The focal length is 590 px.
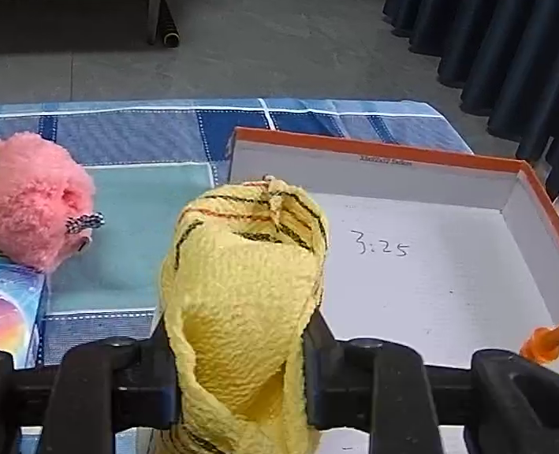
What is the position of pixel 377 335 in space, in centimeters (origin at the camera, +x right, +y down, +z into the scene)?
(5.9, 6.6, 35.2)

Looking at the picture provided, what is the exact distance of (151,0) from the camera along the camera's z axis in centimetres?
127.2

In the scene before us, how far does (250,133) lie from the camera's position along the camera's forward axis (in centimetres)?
40.0

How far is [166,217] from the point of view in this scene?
394 mm

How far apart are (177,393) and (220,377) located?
0.072 feet

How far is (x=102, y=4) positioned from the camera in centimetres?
146.8

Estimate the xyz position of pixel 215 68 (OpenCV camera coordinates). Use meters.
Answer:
(-0.146, -0.365, 1.333)

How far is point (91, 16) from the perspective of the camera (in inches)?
55.67

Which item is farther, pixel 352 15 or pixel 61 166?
pixel 352 15

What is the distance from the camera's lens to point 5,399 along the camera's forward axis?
0.08m

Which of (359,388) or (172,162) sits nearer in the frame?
(359,388)

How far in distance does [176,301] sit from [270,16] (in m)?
1.59

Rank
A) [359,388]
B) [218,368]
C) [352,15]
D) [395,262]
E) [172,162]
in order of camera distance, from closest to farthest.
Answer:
[359,388] < [218,368] < [395,262] < [172,162] < [352,15]

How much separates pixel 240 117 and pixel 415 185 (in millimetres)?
160

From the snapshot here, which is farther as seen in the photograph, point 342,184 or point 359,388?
point 342,184

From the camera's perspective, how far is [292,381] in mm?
122

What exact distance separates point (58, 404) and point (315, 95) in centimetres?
129.3

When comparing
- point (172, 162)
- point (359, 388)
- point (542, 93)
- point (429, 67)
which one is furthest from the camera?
point (429, 67)

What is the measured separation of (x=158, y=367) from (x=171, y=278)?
0.113ft

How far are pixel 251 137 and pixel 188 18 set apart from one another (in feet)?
4.00

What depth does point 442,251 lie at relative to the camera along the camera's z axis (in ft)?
1.36

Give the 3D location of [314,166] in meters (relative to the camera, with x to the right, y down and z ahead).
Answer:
(0.025, -0.043, 0.419)

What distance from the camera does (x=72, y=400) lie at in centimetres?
8.0
